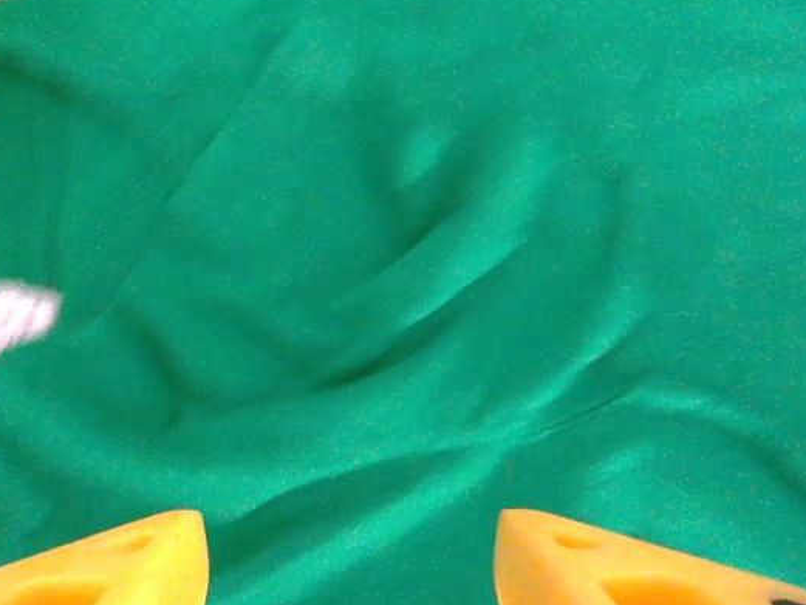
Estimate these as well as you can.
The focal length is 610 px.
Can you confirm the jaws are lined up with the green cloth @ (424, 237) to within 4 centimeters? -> yes
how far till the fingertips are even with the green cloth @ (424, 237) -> 12.3 centimeters
